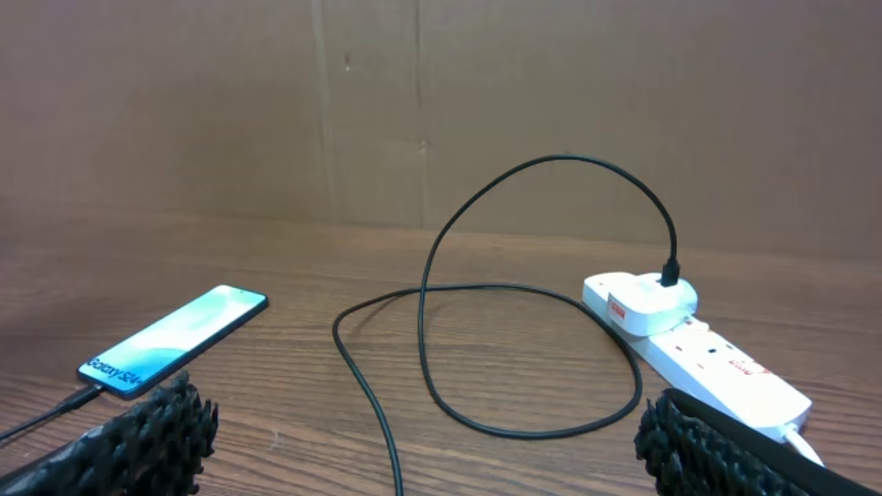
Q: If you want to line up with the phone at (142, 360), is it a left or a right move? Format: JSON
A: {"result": "left"}
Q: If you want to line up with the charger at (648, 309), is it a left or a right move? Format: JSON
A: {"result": "right"}
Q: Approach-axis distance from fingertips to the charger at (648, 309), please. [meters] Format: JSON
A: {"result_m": 0.241}
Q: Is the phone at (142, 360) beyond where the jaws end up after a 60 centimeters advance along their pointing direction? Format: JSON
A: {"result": false}
